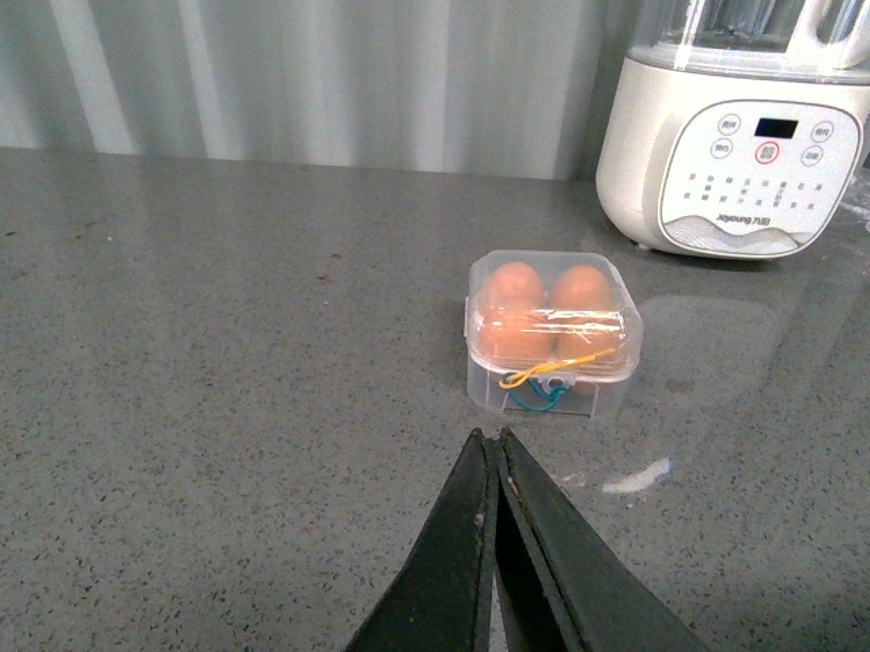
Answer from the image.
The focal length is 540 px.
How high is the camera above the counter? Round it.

21 cm

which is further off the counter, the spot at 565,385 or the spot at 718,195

The spot at 718,195

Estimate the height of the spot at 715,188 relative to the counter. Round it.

8 cm

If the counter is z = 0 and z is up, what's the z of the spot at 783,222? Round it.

6 cm

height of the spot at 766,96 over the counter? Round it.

16 cm

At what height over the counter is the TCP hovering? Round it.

14 cm

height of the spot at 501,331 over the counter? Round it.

5 cm

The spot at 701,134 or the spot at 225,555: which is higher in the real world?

The spot at 701,134

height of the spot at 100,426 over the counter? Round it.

0 cm

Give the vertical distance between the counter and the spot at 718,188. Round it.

8 cm

